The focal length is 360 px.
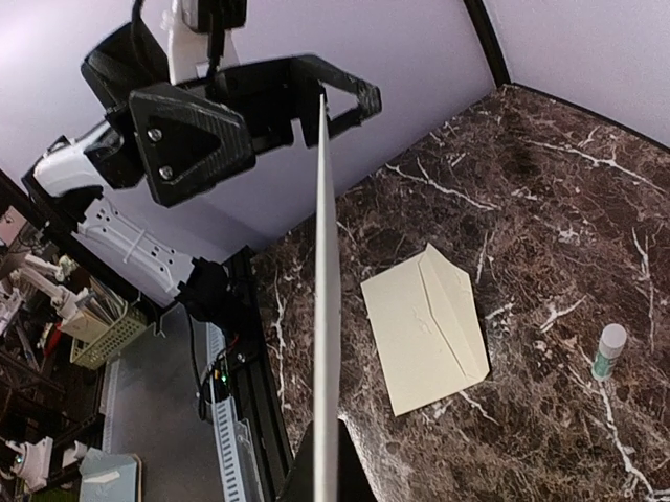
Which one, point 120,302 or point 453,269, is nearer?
point 453,269

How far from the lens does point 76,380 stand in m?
2.596

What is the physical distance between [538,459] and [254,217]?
667 millimetres

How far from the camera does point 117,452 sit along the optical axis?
0.583 m

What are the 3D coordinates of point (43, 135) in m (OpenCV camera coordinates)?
(-0.544, -0.225, 0.520)

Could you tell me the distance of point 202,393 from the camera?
1.841ft

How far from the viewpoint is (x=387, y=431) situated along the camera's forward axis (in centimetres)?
37.6

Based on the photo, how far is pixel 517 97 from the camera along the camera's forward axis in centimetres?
62.7

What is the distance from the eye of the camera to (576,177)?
17.27 inches

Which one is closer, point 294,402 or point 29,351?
point 294,402

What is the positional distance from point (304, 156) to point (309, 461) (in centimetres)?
68.7

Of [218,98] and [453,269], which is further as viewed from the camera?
[453,269]

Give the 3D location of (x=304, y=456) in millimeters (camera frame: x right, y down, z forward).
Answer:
(-5, 47, 73)

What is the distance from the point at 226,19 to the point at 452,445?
0.421 meters

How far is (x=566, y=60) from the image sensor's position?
1.606 ft

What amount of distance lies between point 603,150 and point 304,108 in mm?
504

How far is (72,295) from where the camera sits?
1.139 meters

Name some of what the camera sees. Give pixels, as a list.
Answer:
- letter (327, 293)
